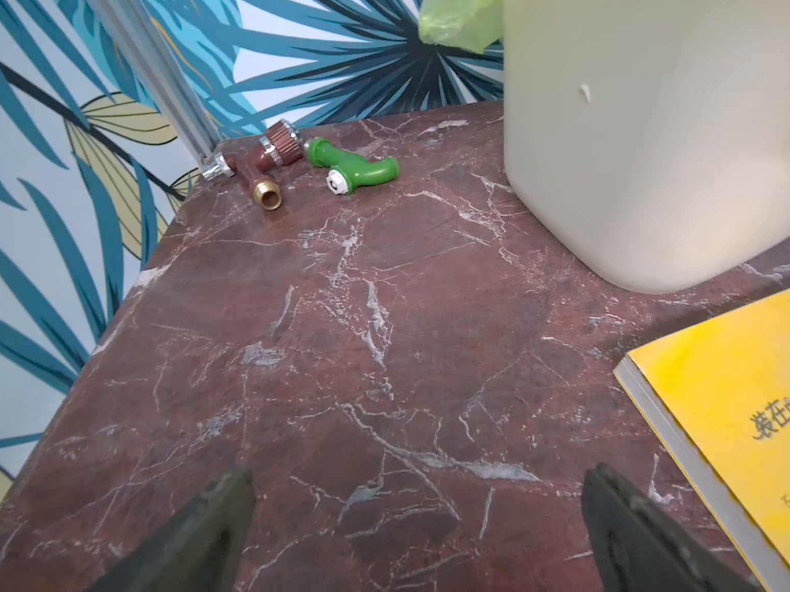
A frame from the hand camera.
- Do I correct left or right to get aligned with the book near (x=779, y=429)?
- Right for the book near (x=779, y=429).
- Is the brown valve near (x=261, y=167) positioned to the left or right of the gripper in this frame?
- Left, judging by the image.
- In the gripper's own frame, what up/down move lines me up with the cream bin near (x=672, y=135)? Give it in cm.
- The up/down offset of the cream bin near (x=672, y=135) from the tool axis, in the tool frame, is 7.4 centimetres up.
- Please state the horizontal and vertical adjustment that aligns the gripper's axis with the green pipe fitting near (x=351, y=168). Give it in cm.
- Go 6.0 centimetres to the left and 3.1 centimetres up.
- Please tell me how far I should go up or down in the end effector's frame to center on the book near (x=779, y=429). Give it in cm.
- The gripper's vertical error to the book near (x=779, y=429), expressed in its own frame, is 4.2 centimetres down.
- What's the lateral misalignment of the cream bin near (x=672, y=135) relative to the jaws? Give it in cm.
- My estimate is 11.3 centimetres to the right.
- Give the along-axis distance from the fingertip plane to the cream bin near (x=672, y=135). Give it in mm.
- It's 100 millimetres.
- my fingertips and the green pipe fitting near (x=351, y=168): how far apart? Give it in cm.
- 28.0 centimetres from the fingertips.
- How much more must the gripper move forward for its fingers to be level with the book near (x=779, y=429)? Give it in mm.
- About 52 millimetres.
